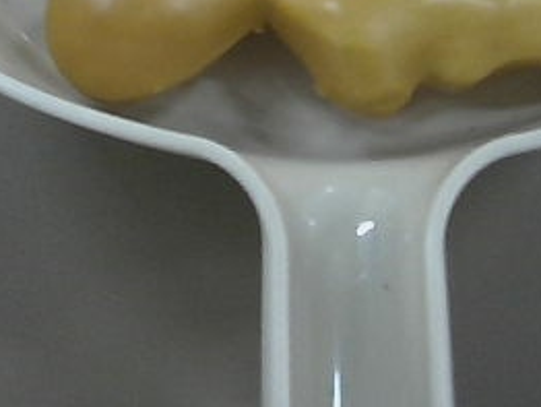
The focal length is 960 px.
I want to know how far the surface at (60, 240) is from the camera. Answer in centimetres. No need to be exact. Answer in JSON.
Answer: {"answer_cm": 25}
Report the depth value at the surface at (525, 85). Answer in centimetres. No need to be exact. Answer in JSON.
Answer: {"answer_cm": 22}
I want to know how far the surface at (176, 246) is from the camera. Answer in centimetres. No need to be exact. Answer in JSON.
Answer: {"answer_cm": 25}
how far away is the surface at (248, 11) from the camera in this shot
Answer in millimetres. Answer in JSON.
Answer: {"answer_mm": 199}
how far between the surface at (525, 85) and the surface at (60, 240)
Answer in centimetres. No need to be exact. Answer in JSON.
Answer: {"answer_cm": 12}
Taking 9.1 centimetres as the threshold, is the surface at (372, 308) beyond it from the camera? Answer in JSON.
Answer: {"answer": true}
